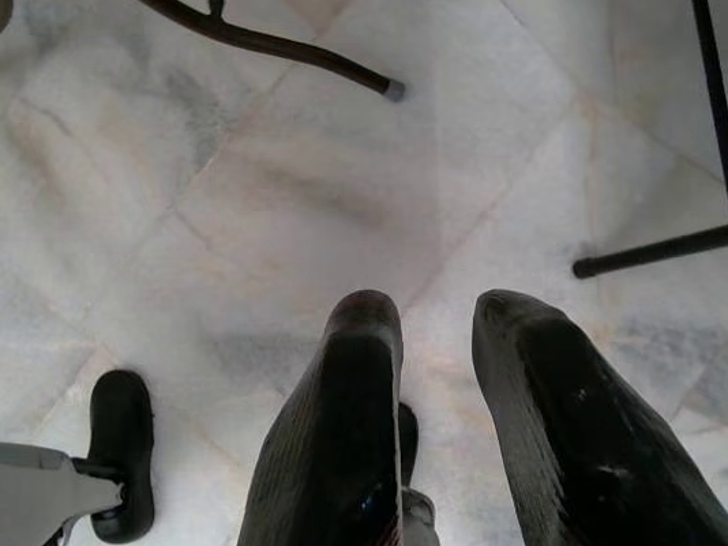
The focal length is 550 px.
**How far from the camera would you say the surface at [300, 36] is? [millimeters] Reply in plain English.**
The camera is 742 millimetres from the surface at [300, 36].

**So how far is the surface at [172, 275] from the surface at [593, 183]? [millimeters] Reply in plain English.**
547 millimetres

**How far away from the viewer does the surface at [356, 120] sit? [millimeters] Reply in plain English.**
Looks like 717 millimetres.

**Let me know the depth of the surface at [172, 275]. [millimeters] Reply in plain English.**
Its depth is about 701 millimetres.

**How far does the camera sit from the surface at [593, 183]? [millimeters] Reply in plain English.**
Roughly 689 millimetres.

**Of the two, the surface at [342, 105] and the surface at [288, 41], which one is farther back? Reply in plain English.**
Looks like the surface at [342, 105].

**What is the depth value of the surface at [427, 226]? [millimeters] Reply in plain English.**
About 690 millimetres.

